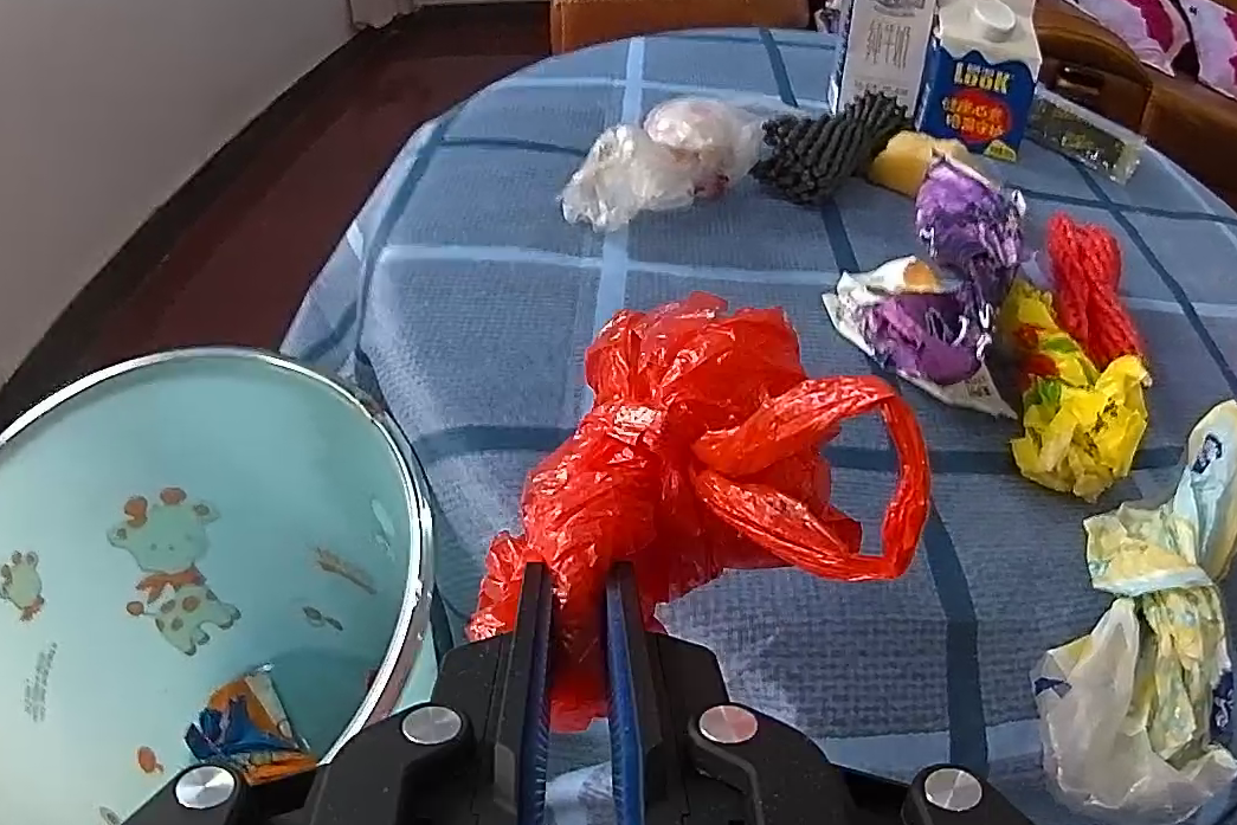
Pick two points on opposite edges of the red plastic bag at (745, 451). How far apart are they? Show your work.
Physical span ≈ 8.0 cm
Edge pixels: (483, 577), (888, 383)
Span in the image = sqrt((888 - 483)^2 + (577 - 383)^2) = 449 px
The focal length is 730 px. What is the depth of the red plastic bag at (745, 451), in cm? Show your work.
Distance from the camera = focal length * physical span / span in the image = 730 * 8.0 / 449 = 13.0 cm
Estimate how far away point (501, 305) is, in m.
0.28
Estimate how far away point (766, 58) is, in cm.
50.2
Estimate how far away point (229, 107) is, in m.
1.66
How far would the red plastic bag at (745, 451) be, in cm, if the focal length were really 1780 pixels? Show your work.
Distance from the camera = focal length * physical span / span in the image = 1780 * 8.0 / 449 = 31.7 cm
